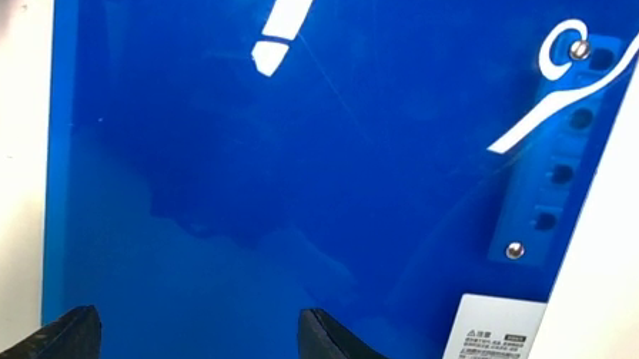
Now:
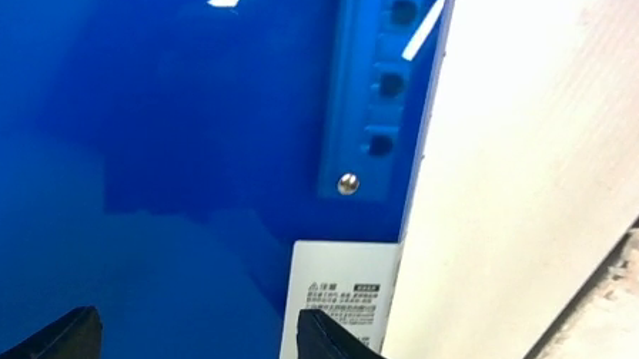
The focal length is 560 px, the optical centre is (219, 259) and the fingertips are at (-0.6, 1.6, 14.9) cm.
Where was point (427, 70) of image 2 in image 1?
[592, 165]
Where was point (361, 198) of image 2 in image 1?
[524, 263]
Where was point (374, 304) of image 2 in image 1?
[519, 352]
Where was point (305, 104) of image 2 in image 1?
[484, 182]
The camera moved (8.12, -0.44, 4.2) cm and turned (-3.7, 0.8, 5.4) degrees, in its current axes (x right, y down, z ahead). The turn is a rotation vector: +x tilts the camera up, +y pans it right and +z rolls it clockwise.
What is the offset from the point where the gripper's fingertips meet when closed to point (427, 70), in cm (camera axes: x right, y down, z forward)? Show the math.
In image 1: (592, 165)
Lens distortion: small
Corrected for the turn = (592, 165) rotated by (3.7, -0.8, -5.4) degrees = (574, 94)
Disparity in x = 574 − 427 = 147 px
Pixels from centre = 574 − 219 = 355 px
Depth = (focal length × move right − pixels from centre × move ahead) ÷ disparity = (560 × 8.12 − 355 × 4.2) ÷ 147 = (4547.2 − 1491) ÷ 147 = 3056.2 ÷ 147 = 20.8 cm
Right of the camera = (x − centre x) × depth ÷ focal length = (427 − 219) × 20.8 ÷ 560 = 7.7 cm
Down from the camera = (y − centre y) × depth ÷ focal length = (70 − 259) × 20.8 ÷ 560 = -7.0 cm
Offset = (right, down, depth) − fingertips = (7.7, -7.0, 20.8) − (-0.6, 1.6, 14.9) = (8.3, -8.6, 5.9) cm
Is that point where the fingertips would close? no
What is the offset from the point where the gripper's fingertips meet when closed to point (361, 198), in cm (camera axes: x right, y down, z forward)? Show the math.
In image 1: (524, 263)
Lens distortion: small
Corrected for the turn = (524, 263) rotated by (3.7, -0.8, -5.4) degrees = (512, 199)
Disparity in x = 512 − 361 = 151 px
Pixels from centre = 512 − 219 = 293 px
Depth = (focal length × move right − pixels from centre × move ahead) ÷ disparity = (560 × 8.12 − 293 × 4.2) ÷ 151 = (4547.2 − 1230.6) ÷ 151 = 3316.6 ÷ 151 = 22.0 cm
Right of the camera = (x − centre x) × depth ÷ focal length = (361 − 219) × 22.0 ÷ 560 = 5.6 cm
Down from the camera = (y − centre y) × depth ÷ focal length = (198 − 259) × 22.0 ÷ 560 = -2.4 cm
Offset = (right, down, depth) − fingertips = (5.6, -2.4, 22.0) − (-0.6, 1.6, 14.9) = (6.2, -4.0, 7.1) cm
Is that point where the fingertips would close? no
